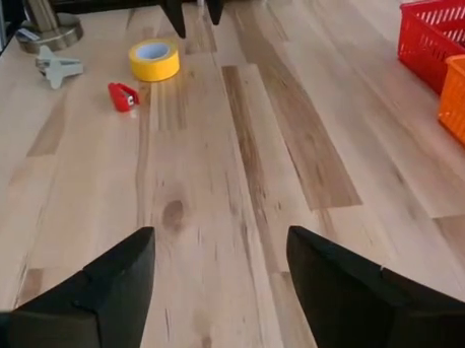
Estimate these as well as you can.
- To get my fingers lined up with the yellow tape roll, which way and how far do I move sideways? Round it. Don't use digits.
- left seven centimetres
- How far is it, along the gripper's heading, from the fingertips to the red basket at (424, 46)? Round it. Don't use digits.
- twenty-eight centimetres
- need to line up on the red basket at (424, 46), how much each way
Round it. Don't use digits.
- right twenty-three centimetres and up seven centimetres
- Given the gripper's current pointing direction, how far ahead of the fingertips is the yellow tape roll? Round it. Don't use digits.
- thirty-six centimetres
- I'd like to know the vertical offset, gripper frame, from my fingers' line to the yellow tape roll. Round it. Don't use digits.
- up six centimetres
